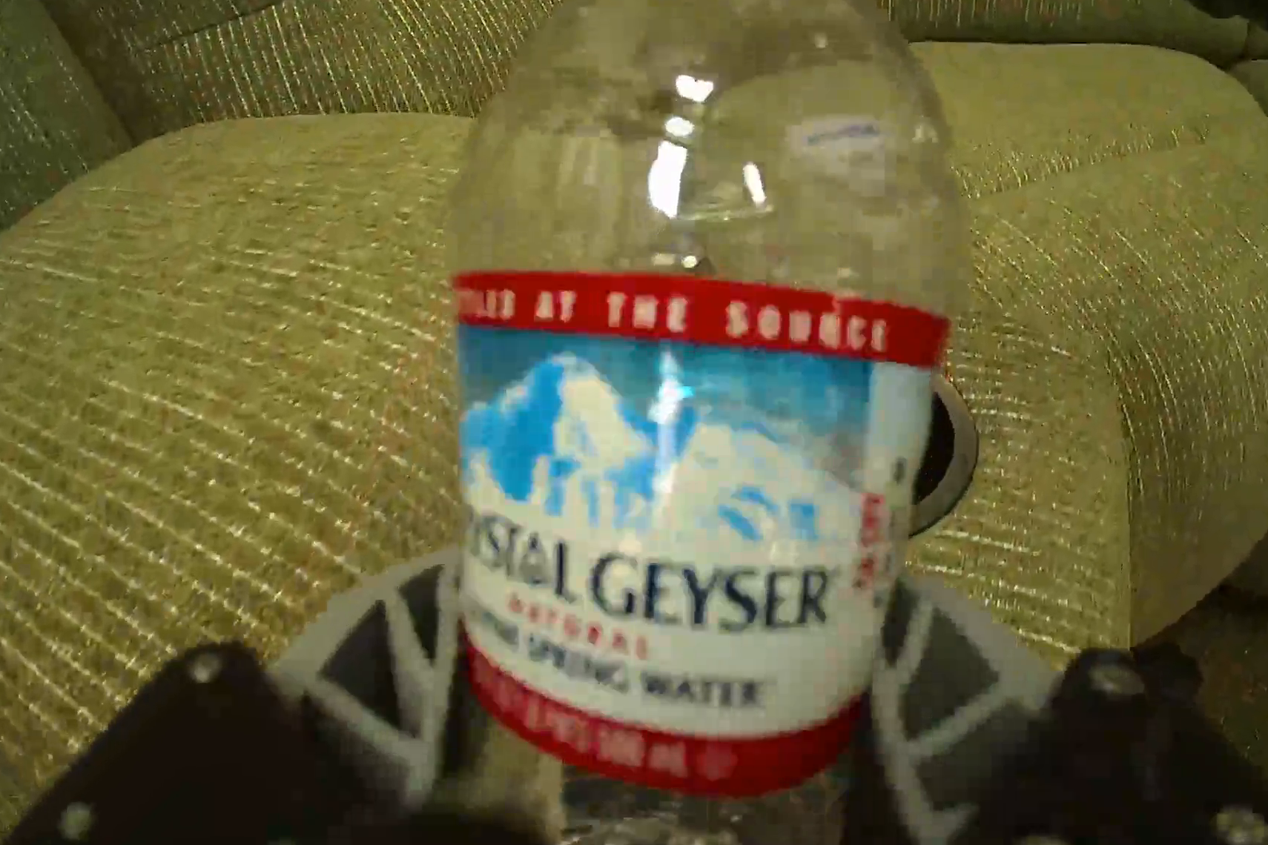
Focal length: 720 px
1. Hey, how wide's the red-white-blue label?
Just about 50 millimeters.
2. I'd like the distance from the camera to the red-white-blue label.
It's roughly 71 millimeters from the lens.
